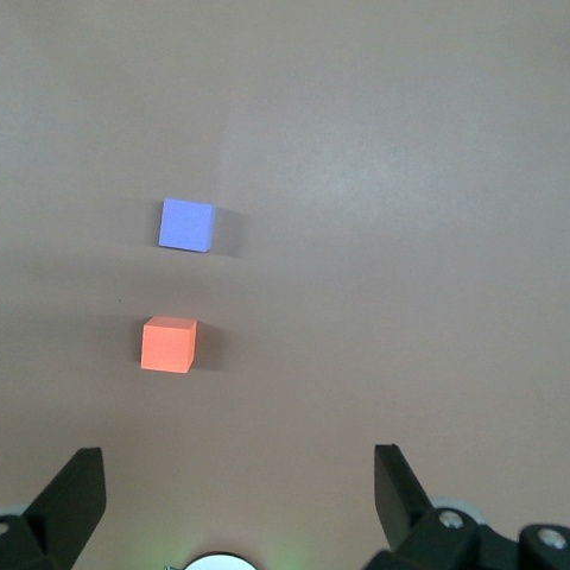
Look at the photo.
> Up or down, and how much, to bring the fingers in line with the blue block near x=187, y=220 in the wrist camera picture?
3.7 inches up
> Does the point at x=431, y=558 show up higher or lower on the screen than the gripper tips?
lower
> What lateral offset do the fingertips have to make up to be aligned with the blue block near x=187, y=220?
3.5 inches left
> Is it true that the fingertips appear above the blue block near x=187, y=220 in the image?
no
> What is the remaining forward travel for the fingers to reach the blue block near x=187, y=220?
16.9 inches
